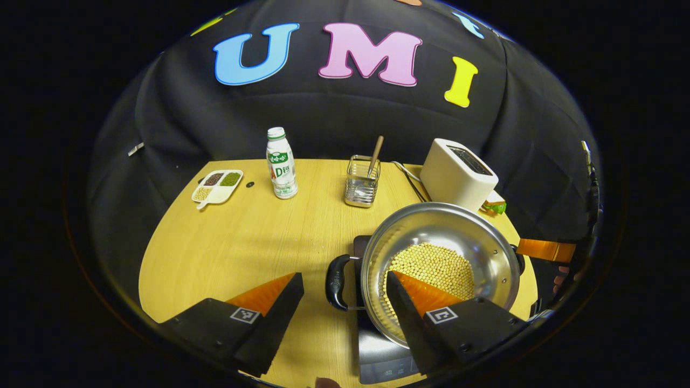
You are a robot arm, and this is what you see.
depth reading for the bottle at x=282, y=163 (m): 0.36
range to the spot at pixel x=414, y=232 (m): 0.27
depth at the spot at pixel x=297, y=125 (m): 0.57
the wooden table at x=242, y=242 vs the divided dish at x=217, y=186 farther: divided dish
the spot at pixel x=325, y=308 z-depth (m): 0.23
